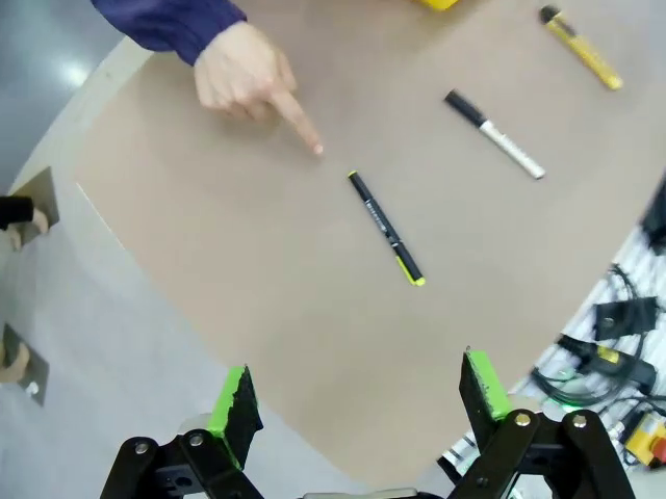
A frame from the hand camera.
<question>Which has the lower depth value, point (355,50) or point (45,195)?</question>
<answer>Point (355,50)</answer>
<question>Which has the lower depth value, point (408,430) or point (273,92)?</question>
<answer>Point (273,92)</answer>
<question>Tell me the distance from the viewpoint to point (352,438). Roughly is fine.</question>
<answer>380 millimeters</answer>
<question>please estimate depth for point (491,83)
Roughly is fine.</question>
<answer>379 millimeters</answer>
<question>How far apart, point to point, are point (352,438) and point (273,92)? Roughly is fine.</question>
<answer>363 millimeters</answer>
